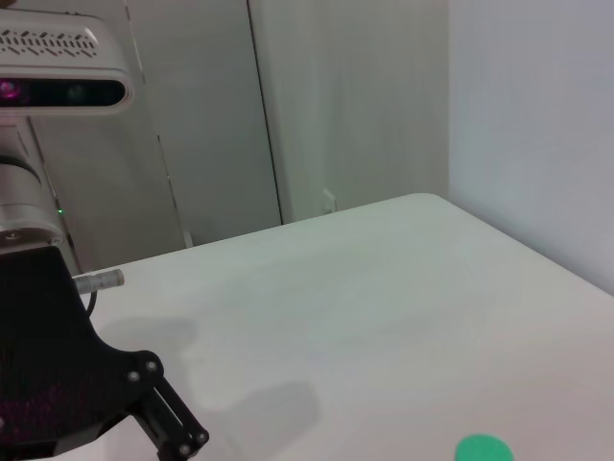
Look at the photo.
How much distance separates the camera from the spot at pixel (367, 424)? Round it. 42 centimetres
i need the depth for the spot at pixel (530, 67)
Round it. 58 centimetres
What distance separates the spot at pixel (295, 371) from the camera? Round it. 48 centimetres
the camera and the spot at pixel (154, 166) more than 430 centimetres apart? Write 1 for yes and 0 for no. 0
